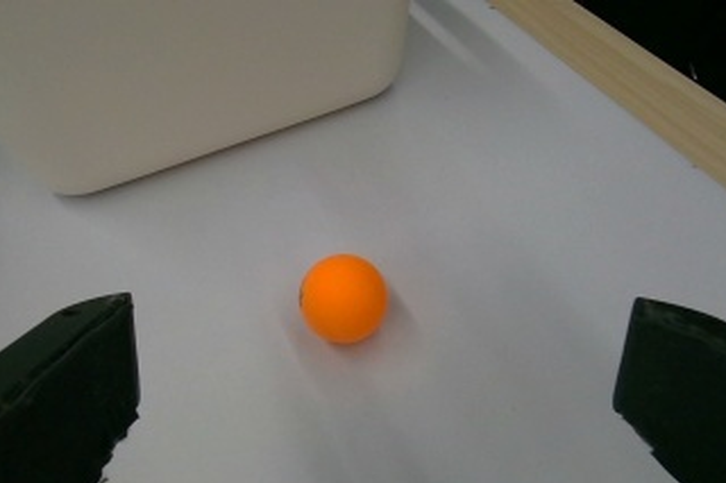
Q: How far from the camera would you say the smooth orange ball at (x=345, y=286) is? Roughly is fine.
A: 0.21 m
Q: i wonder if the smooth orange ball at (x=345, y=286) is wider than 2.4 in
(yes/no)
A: no
